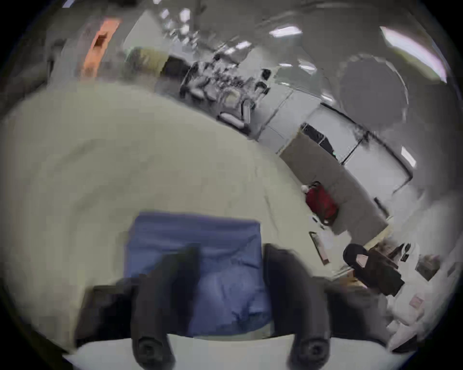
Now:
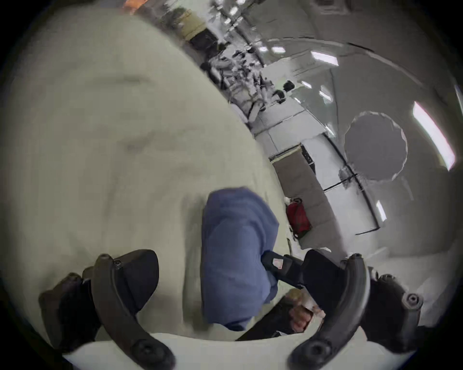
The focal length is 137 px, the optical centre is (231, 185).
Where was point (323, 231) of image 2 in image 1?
[353, 206]
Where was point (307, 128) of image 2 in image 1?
[304, 106]
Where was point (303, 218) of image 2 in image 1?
[327, 201]
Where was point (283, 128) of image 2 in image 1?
[282, 115]
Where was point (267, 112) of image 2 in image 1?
[259, 107]
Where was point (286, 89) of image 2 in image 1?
[266, 78]
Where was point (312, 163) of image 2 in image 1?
[324, 138]
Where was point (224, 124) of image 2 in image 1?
[197, 142]
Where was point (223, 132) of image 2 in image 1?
[193, 153]
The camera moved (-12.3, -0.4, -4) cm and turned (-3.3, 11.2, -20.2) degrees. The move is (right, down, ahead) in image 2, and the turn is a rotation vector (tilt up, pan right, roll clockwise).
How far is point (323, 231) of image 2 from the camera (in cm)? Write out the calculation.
Match in image 1: (353, 206)
Lens distortion: too large to triangulate
Estimated depth ≈ 85.8 cm
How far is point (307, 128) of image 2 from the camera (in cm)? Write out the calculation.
Match in image 1: (304, 106)
Lens distortion: too large to triangulate
Estimated depth ≈ 265.4 cm
